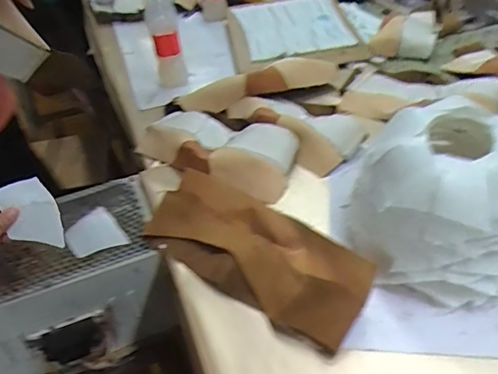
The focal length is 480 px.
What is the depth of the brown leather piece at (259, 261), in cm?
60.7
